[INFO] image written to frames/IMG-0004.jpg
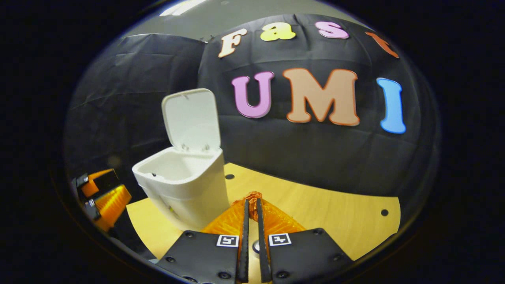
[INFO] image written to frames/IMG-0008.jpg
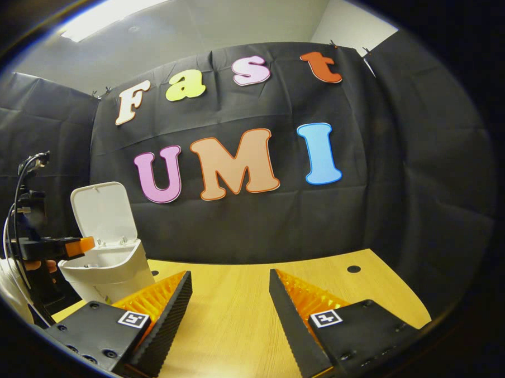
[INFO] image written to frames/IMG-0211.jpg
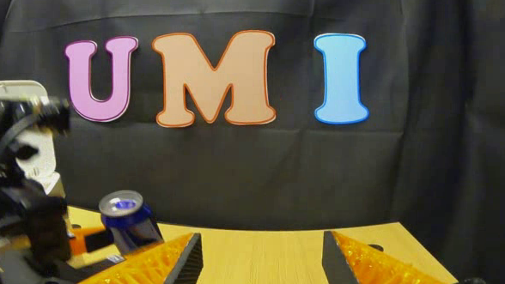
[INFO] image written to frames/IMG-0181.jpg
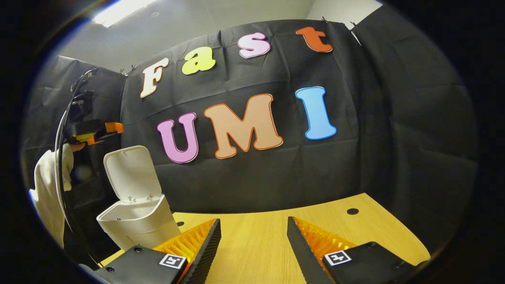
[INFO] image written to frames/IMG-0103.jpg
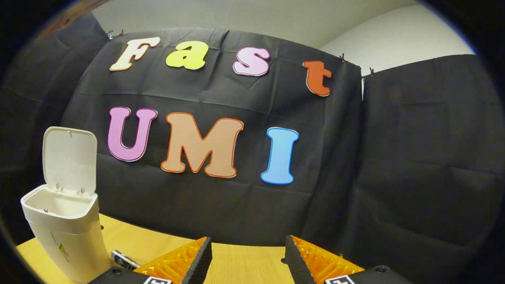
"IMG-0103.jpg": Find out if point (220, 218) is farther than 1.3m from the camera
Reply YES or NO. NO
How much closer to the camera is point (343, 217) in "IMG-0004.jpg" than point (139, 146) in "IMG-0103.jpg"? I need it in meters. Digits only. 0.391
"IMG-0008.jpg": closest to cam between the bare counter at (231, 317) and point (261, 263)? bare counter at (231, 317)
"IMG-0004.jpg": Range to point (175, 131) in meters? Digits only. 0.332
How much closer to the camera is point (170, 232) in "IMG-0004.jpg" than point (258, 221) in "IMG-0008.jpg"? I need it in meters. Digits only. 0.437
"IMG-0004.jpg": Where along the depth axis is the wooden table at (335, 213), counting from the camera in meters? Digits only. 0.339
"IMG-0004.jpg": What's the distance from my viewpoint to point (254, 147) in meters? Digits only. 0.740
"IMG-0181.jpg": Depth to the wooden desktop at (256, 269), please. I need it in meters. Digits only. 0.283
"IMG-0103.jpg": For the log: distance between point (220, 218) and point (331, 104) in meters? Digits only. 0.868
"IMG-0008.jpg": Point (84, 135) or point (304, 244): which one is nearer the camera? point (304, 244)
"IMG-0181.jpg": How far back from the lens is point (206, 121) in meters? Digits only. 0.778
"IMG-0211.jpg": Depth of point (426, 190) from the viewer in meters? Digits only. 0.748
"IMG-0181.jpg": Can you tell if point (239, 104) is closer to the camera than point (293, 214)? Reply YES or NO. NO
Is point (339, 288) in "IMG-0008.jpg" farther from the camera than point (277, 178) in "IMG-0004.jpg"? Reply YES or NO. NO
